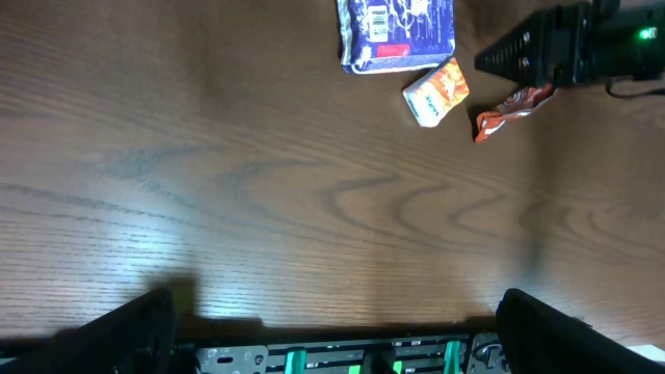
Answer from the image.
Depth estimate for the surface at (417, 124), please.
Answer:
Depth: 43.8cm.
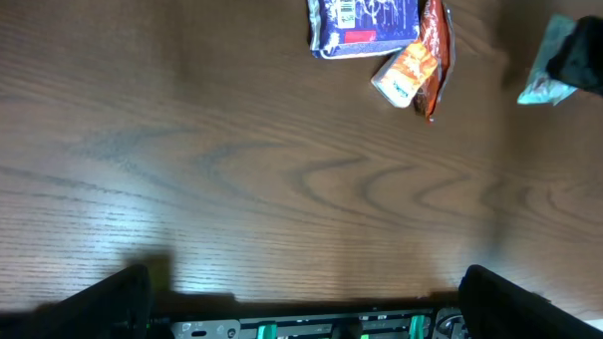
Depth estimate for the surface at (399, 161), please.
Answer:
Depth: 45.9cm.
